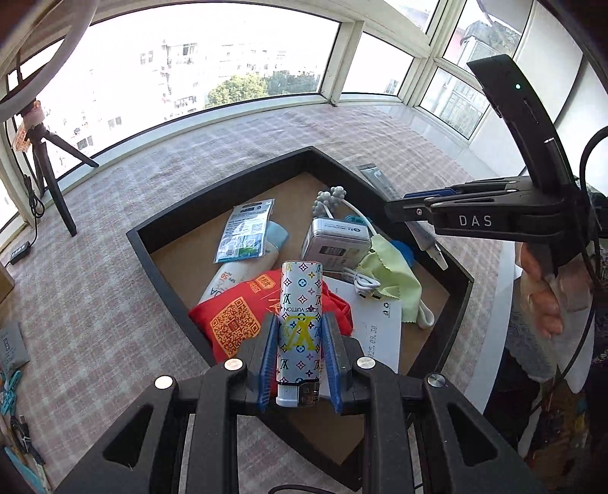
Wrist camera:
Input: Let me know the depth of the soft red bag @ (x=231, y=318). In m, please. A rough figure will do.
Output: I'd estimate 0.17 meters.
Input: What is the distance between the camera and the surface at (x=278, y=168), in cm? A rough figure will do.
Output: It's about 34 centimeters away.
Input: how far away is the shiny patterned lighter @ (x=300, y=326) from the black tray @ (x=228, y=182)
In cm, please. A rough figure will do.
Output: 23 centimeters
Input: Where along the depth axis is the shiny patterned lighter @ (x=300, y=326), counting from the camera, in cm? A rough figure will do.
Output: I'd estimate 11 centimeters.
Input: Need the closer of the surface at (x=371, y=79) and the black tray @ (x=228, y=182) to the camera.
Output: Pretty sure it's the black tray @ (x=228, y=182).
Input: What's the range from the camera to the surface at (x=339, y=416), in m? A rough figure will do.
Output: Around 0.20 meters.
